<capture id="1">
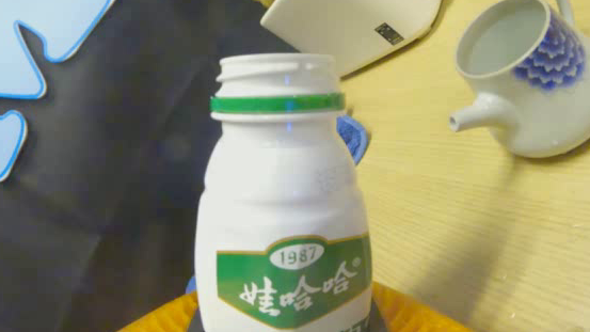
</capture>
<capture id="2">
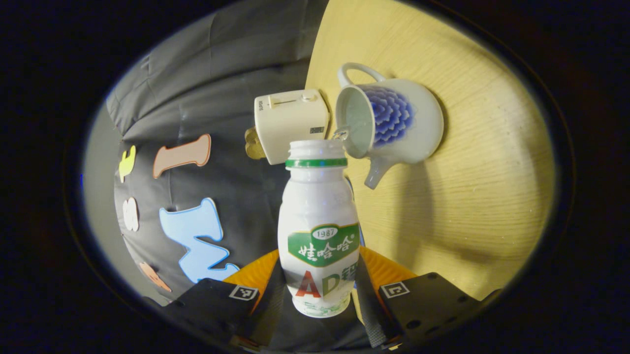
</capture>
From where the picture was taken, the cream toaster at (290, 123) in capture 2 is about 32 cm away.
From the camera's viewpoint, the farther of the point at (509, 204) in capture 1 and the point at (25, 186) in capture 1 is the point at (25, 186) in capture 1.
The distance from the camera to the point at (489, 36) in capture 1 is 16 cm.
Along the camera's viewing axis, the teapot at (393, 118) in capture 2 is 10 cm out.
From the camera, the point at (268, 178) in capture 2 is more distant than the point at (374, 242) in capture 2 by 22 cm.
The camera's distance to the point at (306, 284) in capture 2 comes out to 9 cm.
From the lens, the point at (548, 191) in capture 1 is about 16 cm away.
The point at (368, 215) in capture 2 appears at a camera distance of 28 cm.
